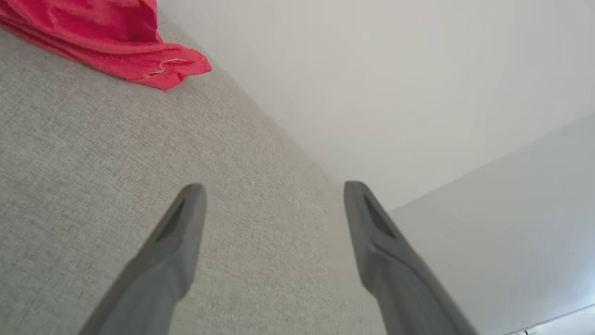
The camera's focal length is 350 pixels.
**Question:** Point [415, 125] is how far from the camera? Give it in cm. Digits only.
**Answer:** 69.2

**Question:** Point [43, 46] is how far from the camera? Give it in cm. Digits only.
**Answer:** 19.2

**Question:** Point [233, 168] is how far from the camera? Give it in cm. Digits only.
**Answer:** 28.4

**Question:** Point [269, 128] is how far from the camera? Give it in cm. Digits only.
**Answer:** 37.7

